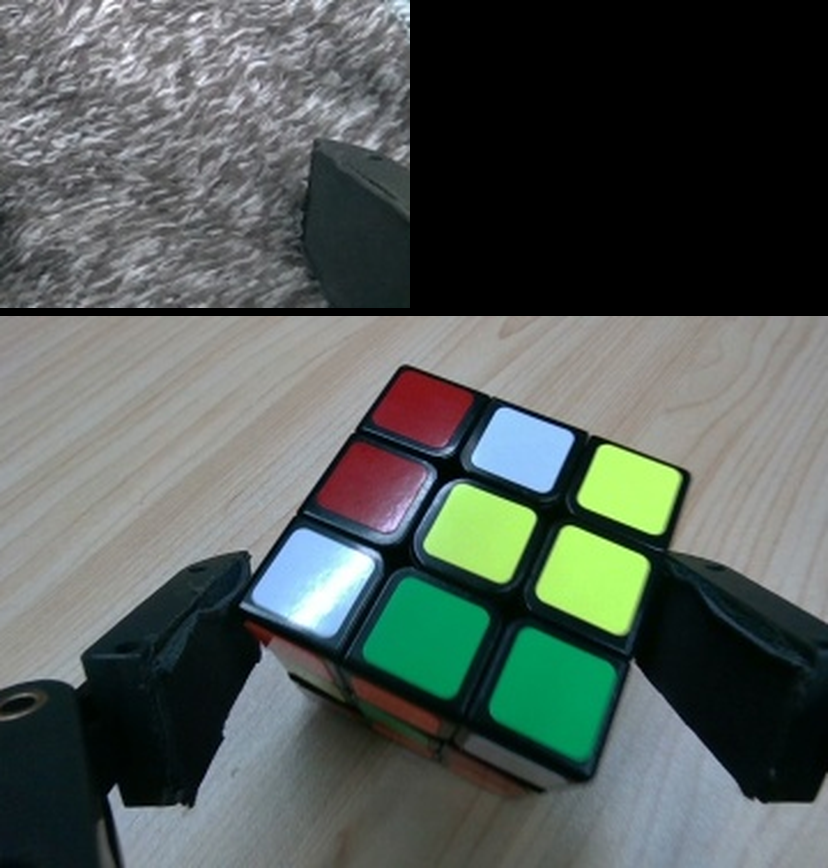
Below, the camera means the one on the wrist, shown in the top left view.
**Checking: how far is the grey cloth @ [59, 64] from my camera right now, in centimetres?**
10.1 cm

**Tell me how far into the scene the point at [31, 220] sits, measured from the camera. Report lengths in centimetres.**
8.8 cm

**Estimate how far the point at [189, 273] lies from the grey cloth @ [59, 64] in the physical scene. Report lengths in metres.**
0.045 m

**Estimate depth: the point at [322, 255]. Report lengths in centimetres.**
9.1 cm

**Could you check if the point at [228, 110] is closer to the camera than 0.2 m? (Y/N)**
Y

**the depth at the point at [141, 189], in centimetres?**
9.4 cm

